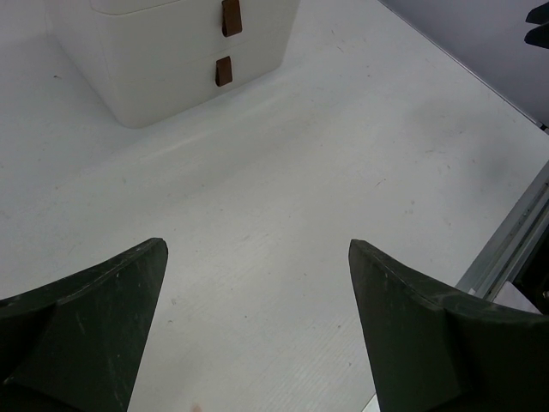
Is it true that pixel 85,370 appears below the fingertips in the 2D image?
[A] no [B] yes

[B] yes

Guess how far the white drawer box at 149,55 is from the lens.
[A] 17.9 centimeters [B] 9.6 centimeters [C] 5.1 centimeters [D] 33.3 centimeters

[D] 33.3 centimeters

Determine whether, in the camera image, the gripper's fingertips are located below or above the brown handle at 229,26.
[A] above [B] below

[B] below

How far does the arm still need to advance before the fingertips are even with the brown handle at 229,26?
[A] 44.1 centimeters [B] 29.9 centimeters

[B] 29.9 centimeters

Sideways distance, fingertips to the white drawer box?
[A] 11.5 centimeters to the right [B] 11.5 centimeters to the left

[B] 11.5 centimeters to the left

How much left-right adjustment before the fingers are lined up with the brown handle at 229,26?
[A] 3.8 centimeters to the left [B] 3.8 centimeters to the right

[A] 3.8 centimeters to the left

